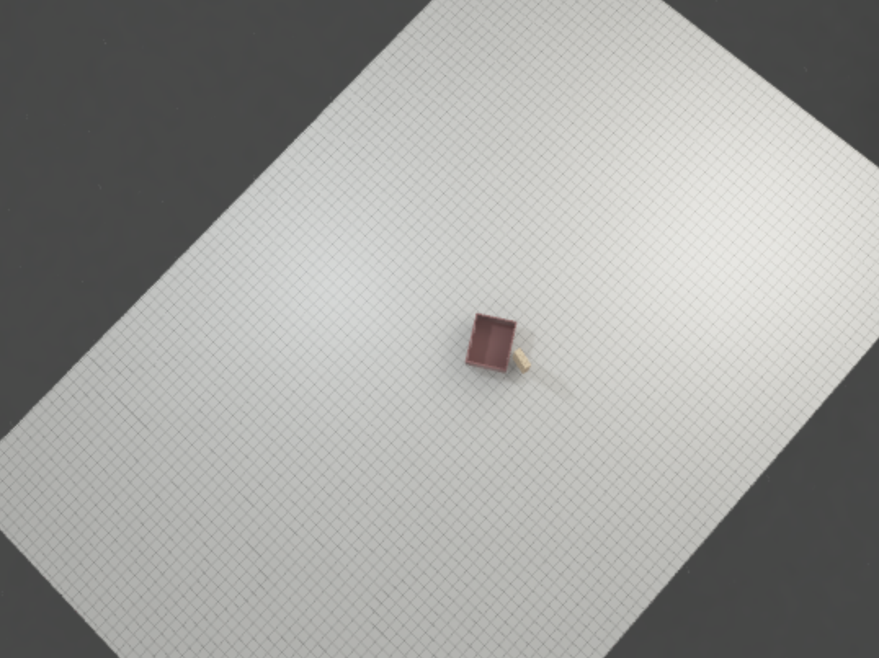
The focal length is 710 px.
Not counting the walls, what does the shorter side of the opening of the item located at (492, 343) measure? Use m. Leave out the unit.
0.062
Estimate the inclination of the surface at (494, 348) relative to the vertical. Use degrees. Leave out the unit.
90
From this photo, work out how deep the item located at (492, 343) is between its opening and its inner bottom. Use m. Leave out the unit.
0.033
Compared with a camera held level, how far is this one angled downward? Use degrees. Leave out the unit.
79
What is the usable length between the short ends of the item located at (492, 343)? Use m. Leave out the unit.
0.076
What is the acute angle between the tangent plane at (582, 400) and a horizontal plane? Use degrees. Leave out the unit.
0
